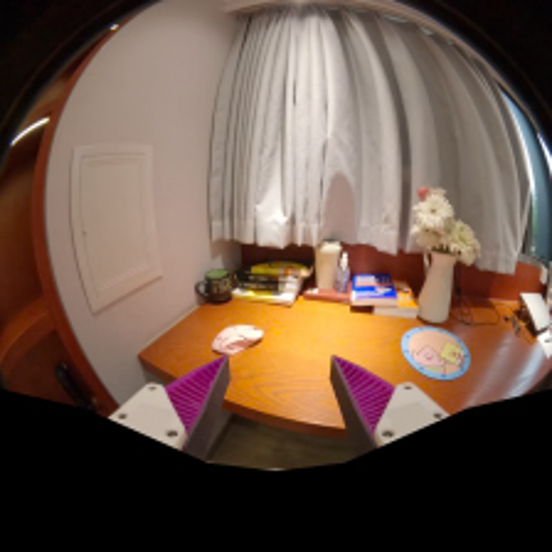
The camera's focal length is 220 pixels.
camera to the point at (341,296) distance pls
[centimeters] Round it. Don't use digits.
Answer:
Sixty-seven centimetres.
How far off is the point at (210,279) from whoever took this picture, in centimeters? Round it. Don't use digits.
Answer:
Sixty-seven centimetres.
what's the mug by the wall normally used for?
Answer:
drinking hot drinks
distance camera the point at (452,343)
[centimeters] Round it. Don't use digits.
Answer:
Forty-one centimetres.
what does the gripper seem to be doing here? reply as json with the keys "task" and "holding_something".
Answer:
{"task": "approaching a desk with open jaws, maybe to pick up or move something on it", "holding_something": false}
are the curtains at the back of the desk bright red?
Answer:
no, the curtains are a pale grey or white.
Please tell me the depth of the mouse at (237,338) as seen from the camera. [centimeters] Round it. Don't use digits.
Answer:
Forty-eight centimetres.
